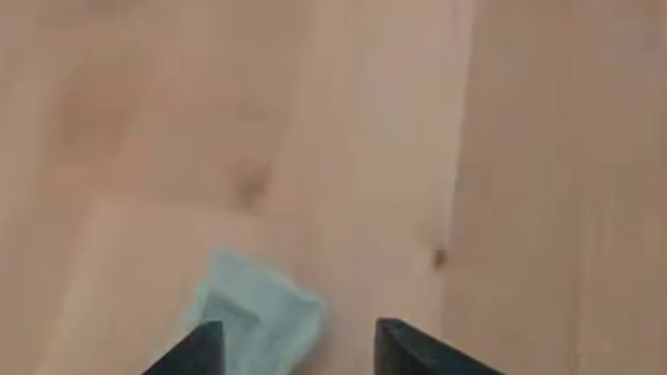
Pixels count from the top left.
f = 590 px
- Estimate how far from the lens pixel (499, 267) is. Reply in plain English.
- The z-distance from the camera to pixel (499, 267) is 14.1 cm.
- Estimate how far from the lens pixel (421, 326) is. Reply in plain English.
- The z-distance from the camera to pixel (421, 326) is 13.5 cm.
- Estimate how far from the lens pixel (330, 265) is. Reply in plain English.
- The z-distance from the camera to pixel (330, 265) is 14.4 cm.
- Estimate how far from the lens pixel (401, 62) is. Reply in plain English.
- The z-distance from the camera to pixel (401, 62) is 17.4 cm.
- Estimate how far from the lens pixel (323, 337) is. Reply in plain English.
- The z-distance from the camera to pixel (323, 337) is 13.5 cm.
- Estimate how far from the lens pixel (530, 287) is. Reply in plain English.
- The z-distance from the camera to pixel (530, 287) is 13.8 cm.
